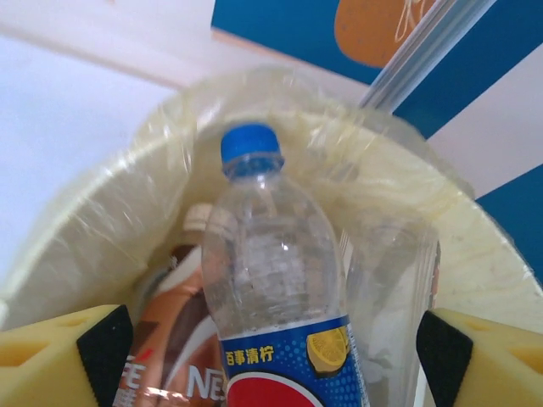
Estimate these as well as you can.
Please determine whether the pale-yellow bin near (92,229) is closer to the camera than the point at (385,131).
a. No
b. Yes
b
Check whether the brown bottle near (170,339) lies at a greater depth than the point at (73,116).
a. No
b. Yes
a
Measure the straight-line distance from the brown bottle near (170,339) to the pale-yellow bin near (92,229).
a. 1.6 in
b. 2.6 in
b
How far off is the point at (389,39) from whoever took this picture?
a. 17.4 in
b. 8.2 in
a
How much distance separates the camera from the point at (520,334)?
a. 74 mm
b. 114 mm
a
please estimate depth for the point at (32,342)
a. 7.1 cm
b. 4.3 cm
a
